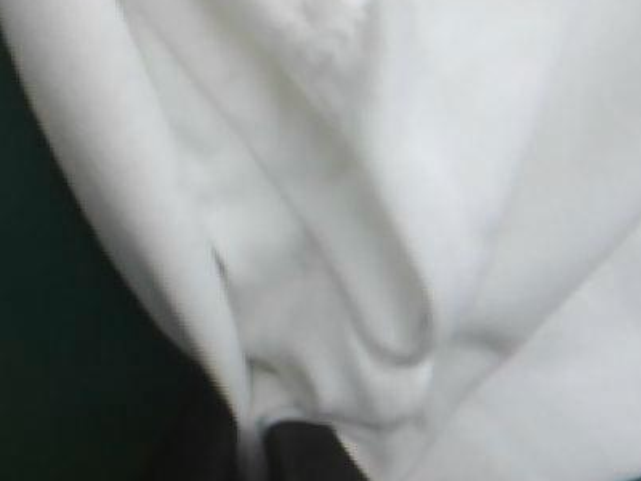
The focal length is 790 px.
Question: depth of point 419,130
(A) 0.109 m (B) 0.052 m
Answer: (A)

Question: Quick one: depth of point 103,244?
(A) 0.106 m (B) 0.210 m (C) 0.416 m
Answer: (A)

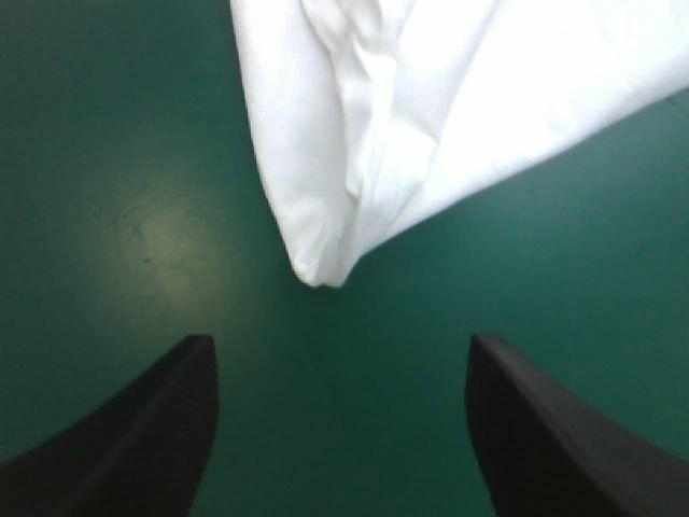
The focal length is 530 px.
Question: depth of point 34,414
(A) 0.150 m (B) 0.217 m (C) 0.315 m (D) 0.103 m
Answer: (B)

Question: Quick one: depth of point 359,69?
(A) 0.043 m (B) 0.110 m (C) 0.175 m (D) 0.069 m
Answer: (C)

